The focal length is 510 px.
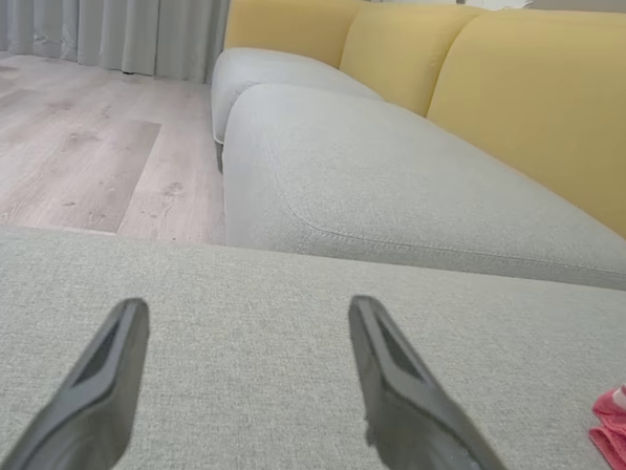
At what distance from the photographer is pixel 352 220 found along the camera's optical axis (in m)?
0.651

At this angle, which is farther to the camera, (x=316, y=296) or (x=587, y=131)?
(x=587, y=131)

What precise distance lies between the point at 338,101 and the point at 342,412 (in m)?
1.200

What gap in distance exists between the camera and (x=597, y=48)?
1.063 metres

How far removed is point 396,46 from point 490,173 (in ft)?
4.108

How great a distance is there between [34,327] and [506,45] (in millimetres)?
1365

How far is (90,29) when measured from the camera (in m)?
3.307

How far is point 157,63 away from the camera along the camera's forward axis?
137.08 inches

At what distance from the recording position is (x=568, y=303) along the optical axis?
461 mm

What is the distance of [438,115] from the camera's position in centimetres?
164.0

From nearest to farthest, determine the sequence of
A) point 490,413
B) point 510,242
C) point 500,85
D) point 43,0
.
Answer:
1. point 490,413
2. point 510,242
3. point 500,85
4. point 43,0

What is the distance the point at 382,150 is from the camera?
91.1cm

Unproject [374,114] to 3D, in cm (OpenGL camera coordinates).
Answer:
(14.4, 28.7, -129.0)

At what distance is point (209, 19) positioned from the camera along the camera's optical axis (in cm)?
344.3

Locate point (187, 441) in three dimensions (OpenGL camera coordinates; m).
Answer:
(-0.055, -0.091, -0.216)

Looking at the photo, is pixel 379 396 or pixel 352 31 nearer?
pixel 379 396

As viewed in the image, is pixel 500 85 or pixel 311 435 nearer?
pixel 311 435

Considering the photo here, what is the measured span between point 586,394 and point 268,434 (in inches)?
7.97

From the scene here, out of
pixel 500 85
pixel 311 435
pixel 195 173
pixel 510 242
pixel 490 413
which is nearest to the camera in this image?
pixel 311 435

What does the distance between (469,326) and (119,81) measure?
3091mm

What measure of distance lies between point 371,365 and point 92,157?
1782 millimetres

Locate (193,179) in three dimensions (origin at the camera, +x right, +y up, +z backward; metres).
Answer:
(-0.398, 0.183, -1.691)

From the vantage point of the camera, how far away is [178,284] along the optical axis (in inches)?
13.50
